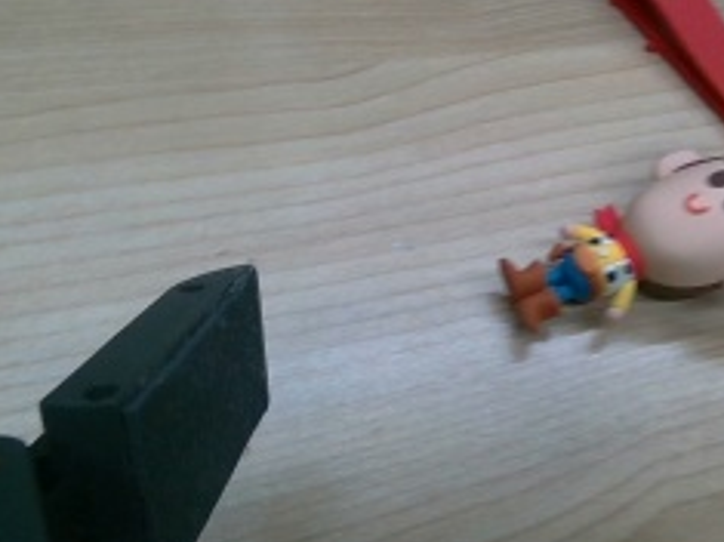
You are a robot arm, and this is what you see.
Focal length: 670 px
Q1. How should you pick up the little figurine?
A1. Gently, with a light grip around its body.

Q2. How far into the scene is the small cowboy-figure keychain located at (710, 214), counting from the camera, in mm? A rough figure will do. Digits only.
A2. 186

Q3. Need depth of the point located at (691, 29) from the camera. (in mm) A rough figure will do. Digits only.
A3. 259

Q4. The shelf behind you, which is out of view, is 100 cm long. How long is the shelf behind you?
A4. 100 cm.

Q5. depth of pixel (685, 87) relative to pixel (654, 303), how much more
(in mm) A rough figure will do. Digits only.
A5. 47

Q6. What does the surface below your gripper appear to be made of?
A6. It looks like light-coloured wood or a wood-grain laminate.

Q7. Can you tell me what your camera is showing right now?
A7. A small cartoon figurine with a big round head lies on a pale wood-grain surface, with a red object in the top right corner and a dark gripper finger at the lower left.

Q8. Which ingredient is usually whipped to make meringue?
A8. Egg whites, with sugar.

